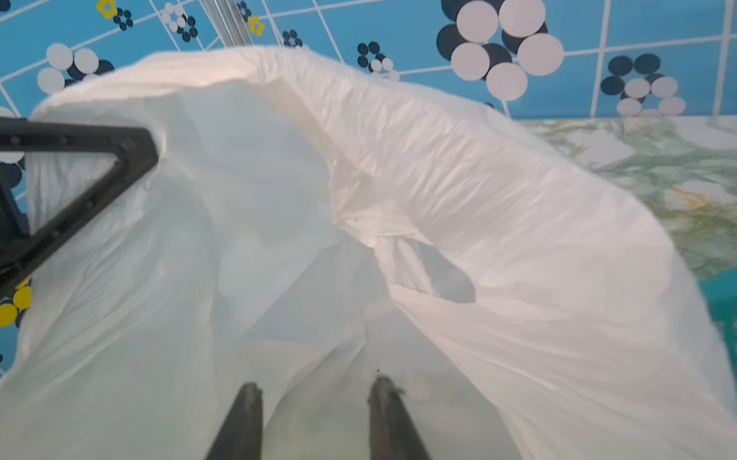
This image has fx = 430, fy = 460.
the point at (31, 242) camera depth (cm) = 13.9
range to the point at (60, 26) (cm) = 51.6
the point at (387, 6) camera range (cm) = 61.5
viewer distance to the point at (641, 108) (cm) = 56.7
